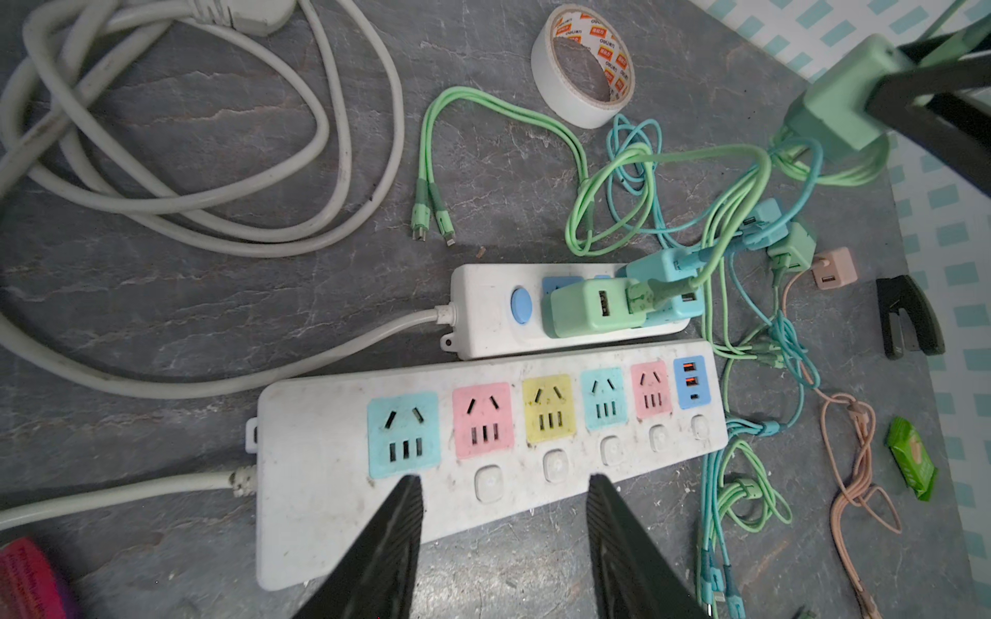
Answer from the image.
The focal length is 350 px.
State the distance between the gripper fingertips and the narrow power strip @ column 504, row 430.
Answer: Looks like 94 mm.
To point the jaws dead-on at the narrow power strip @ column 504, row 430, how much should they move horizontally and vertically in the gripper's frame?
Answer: It's 2 mm to the right and 56 mm down in the gripper's frame.
